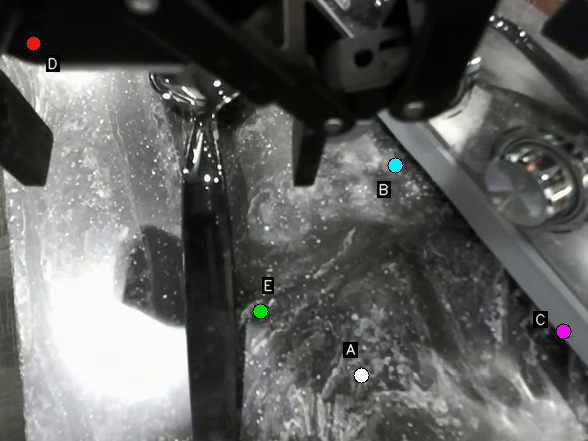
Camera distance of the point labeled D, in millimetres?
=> 85
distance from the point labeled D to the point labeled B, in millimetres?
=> 172
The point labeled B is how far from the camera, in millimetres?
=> 224
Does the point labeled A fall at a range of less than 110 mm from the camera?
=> No.
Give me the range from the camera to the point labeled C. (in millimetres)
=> 183
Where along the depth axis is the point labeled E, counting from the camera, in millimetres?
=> 195
